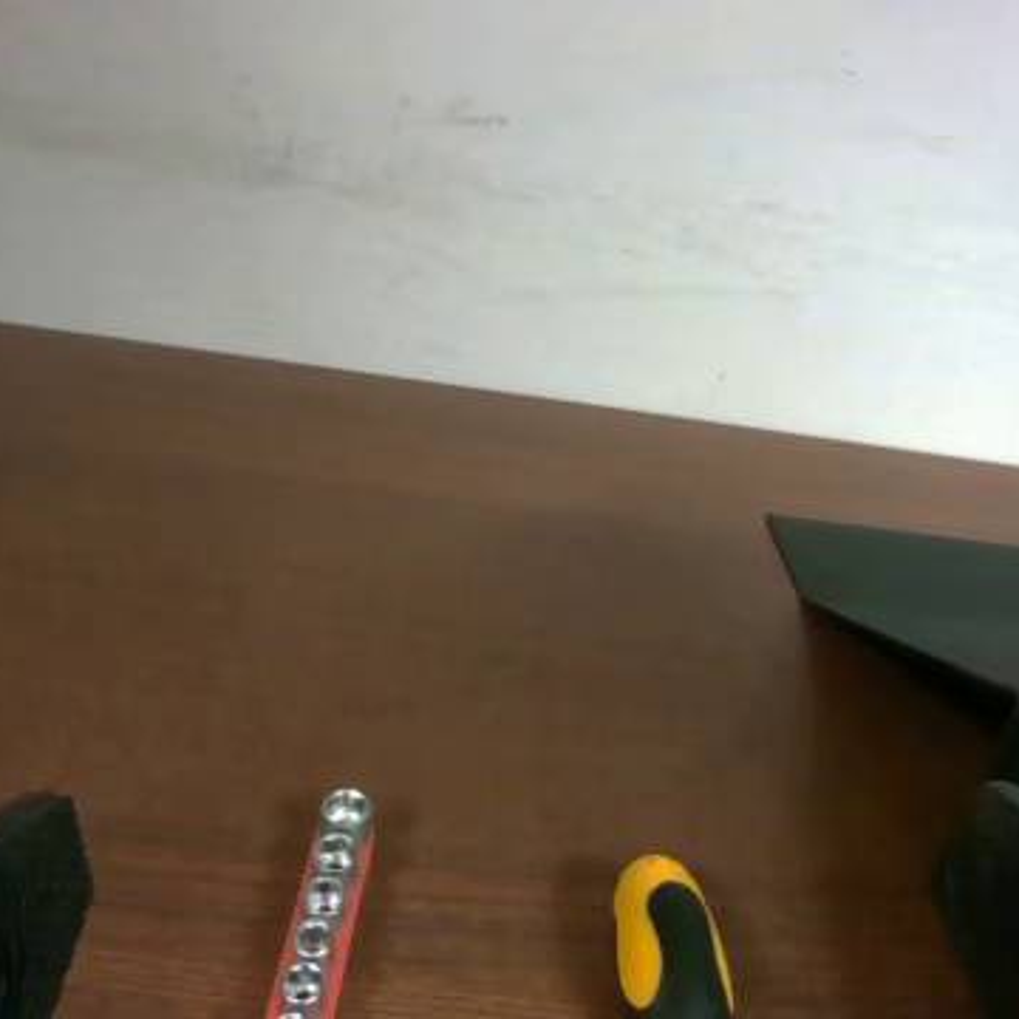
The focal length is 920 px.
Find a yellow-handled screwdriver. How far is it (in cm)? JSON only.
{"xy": [672, 949], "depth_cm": 24.3}
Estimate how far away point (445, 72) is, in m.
0.535
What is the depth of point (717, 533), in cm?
50.7
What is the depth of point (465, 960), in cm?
26.4
